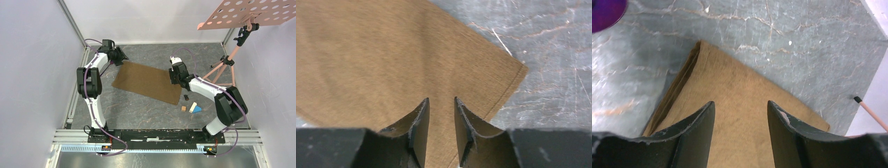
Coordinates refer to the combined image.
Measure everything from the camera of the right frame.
Input: What direction, left or right, puts the gripper in line with the purple spoon bowl at pixel (604, 12)?
Output: left
Input: How far does the TCP still need to travel forward to reach the level of the purple spoon bowl at pixel (604, 12)?
Output: 3.6 cm
